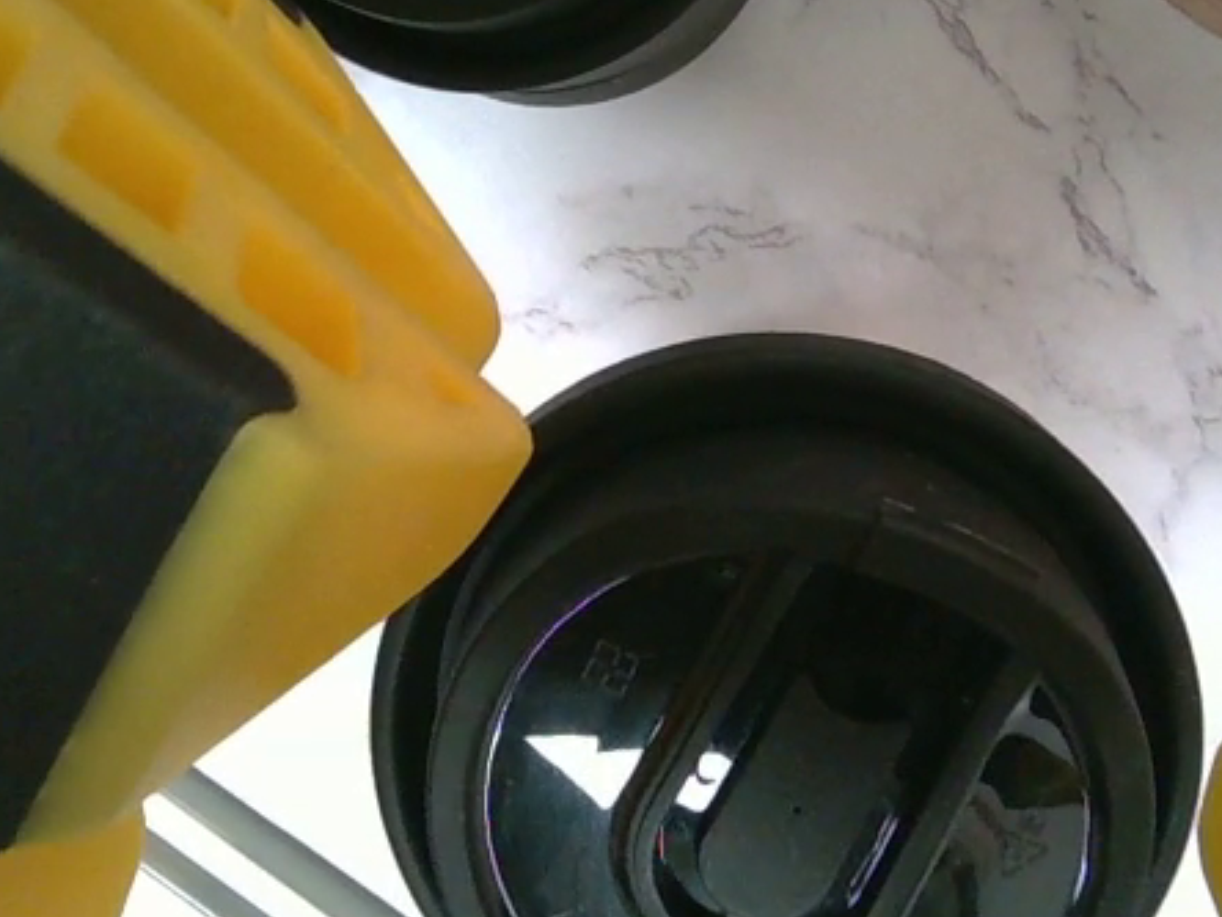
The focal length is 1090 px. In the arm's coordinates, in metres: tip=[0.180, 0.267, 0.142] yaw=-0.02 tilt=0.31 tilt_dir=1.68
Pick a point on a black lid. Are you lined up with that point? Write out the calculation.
Black lid: at (794, 709)
Going straight down, the gripper lands at: (674, 735)
Gap right in the picture ≈ 0.012 m
Gap up in the picture ≈ 0.003 m
Picture right, in the arm's axes = (cos(yaw), sin(yaw)) = (cos(-0.02), sin(-0.02)) = (1.000, -0.020)
Picture up, in the arm's axes = (-sin(yaw), cos(yaw)) = (0.020, 1.000)
Move = gap right · picture right + gap up · picture up = 0.012 · (1.000, -0.020) + 0.003 · (0.020, 1.000) = (0.012, 0.003) m
New position = tip + move = (0.180, 0.267) + (0.012, 0.003) = (0.192, 0.270) m
Distance to move = √(0.012² + 0.003²) = 0.012 m
Lined up (within 0.02 m)? 0.012 < 0.02, so yes
